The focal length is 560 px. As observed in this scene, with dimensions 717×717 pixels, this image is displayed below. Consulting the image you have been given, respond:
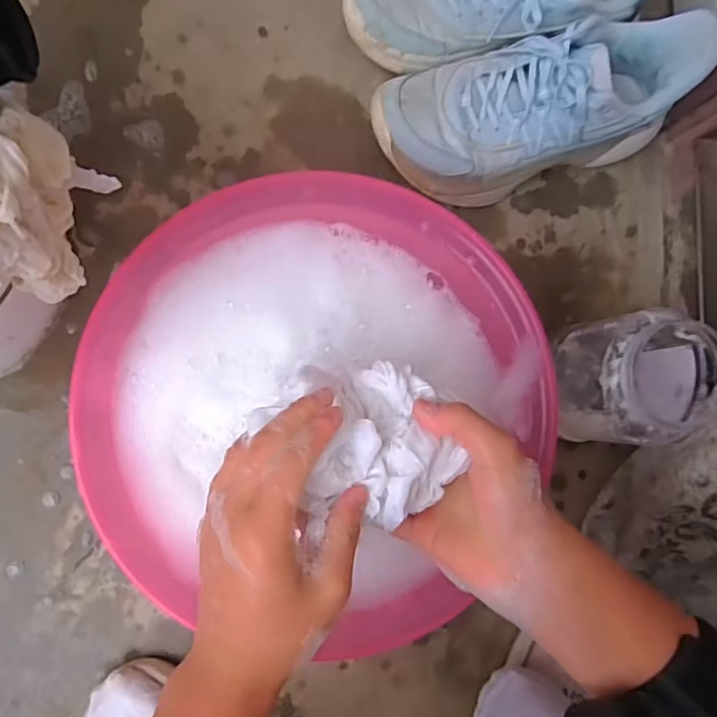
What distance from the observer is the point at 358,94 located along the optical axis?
0.548m

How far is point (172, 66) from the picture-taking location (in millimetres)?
518

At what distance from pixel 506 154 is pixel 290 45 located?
0.724ft

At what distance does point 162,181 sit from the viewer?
51.0 cm

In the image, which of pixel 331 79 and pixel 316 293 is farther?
pixel 331 79

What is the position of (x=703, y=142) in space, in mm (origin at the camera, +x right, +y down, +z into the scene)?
(313, -194, 554)

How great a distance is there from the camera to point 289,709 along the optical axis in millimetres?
488

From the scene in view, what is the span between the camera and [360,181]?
415mm

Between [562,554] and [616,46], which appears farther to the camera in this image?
[616,46]

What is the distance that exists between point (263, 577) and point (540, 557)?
155 mm

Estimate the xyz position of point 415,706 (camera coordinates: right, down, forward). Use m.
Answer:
(0.053, 0.328, 0.511)

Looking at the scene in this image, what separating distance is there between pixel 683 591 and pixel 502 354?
0.963 ft

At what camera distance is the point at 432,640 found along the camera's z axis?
51.9cm

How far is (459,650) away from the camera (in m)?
0.522

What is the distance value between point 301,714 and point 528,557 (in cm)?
31.2

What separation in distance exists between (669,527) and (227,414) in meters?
0.359

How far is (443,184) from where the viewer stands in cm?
53.4

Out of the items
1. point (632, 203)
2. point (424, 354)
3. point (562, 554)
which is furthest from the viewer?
point (632, 203)

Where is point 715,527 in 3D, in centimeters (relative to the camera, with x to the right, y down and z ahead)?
(26.3, 12.7, 42.8)

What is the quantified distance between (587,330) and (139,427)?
38.3 cm

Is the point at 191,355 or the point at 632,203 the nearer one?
the point at 191,355

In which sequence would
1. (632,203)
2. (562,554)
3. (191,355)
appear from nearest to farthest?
1. (562,554)
2. (191,355)
3. (632,203)

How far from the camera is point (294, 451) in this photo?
293 millimetres
